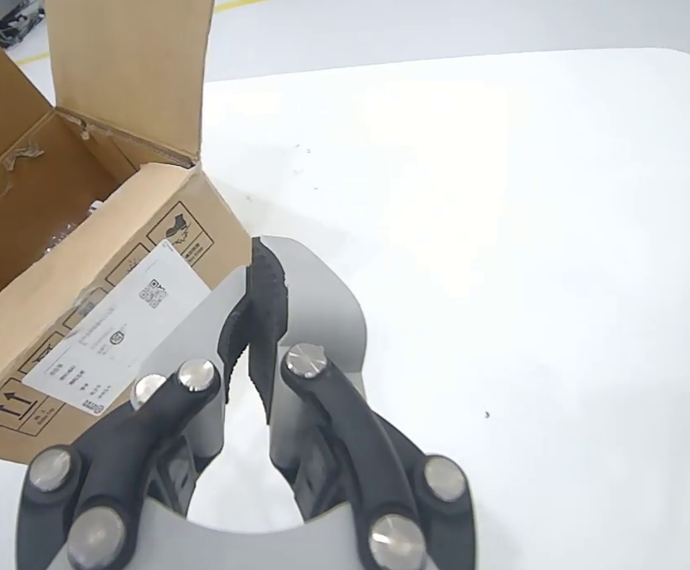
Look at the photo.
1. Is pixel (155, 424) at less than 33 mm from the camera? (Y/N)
N
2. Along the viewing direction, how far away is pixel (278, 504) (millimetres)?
approx. 284 mm
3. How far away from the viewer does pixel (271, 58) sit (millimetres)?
approx. 1784 mm
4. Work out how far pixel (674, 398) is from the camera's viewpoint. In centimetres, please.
approx. 26.6 cm
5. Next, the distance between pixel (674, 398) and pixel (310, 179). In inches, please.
approx. 13.5 in
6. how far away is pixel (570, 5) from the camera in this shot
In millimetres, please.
approx. 1428 mm
